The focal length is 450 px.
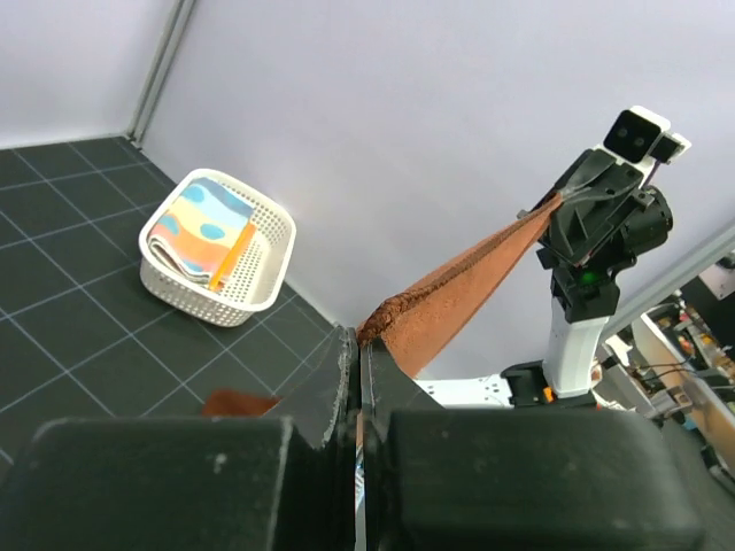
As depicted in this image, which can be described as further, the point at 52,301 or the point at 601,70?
the point at 601,70

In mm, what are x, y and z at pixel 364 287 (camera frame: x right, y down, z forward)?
(-9, 21, 1012)

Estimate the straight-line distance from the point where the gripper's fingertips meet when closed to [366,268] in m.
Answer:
0.84

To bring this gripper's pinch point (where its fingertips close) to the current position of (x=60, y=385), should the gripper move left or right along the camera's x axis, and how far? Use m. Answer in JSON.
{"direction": "left", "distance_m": 0.386}

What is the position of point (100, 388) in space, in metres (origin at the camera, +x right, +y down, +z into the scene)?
(-0.354, 0.146, 0.590)

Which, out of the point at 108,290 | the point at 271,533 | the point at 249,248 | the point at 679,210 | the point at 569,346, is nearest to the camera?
the point at 271,533

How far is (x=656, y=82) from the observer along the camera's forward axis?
68.3cm

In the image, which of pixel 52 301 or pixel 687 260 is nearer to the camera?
pixel 52 301

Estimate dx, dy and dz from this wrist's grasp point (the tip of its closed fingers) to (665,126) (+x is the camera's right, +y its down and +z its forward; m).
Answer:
(0.265, -0.151, 0.243)

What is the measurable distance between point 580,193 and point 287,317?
62.9 cm

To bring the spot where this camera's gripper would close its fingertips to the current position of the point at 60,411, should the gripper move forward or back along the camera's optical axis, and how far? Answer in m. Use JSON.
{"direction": "forward", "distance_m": 0.394}

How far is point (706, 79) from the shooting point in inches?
26.06

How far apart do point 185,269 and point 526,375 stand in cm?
56.8

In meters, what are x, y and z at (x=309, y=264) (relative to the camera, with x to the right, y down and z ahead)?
(-0.135, -0.031, 1.034)

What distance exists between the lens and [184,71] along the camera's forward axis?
0.95m

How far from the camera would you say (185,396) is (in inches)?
25.67

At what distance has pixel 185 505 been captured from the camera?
30mm

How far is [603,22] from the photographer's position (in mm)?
681

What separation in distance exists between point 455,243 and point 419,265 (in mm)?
91

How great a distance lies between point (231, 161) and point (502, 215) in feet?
1.95

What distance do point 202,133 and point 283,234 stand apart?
292mm

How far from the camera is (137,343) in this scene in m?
0.66

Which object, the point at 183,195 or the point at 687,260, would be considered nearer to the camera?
the point at 687,260

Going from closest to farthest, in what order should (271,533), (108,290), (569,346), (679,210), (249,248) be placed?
(271,533) → (569,346) → (108,290) → (679,210) → (249,248)

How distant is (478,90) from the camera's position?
77.5 centimetres

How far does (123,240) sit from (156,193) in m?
0.17

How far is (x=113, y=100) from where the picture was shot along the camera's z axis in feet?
3.02
